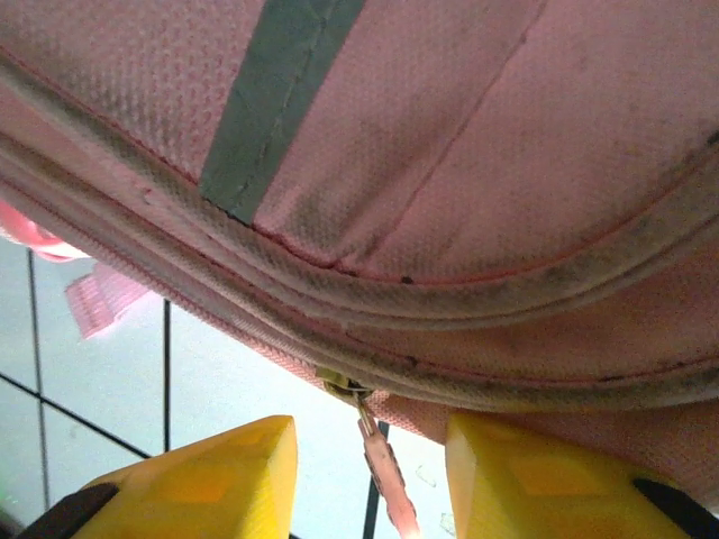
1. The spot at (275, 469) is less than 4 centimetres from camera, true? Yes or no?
No
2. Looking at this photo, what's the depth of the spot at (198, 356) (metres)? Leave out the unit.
0.176
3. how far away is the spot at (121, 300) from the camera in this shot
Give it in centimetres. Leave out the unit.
19.3
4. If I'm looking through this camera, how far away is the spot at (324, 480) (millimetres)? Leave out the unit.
156
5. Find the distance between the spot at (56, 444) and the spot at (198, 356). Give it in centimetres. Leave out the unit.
13.4
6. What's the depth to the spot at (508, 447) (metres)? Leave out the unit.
0.072
